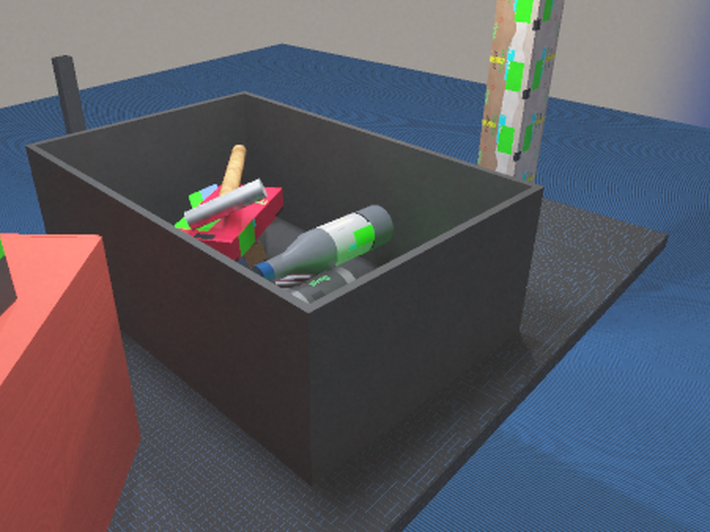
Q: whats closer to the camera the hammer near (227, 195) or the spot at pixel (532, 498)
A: I'd say the hammer near (227, 195).
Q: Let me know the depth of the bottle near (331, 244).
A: Estimated at 90.3 centimetres.
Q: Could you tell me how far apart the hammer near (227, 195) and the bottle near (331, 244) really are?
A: Best guess: 15.3 centimetres.
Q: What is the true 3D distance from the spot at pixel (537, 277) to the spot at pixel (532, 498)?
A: Approximately 103.9 centimetres.
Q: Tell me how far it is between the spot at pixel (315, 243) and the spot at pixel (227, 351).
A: I get 22.5 centimetres.
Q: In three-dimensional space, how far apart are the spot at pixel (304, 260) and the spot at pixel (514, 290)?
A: They're about 27.9 centimetres apart.
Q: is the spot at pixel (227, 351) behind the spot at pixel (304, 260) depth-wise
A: no
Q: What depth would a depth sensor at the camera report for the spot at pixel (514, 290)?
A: 88.9 centimetres.
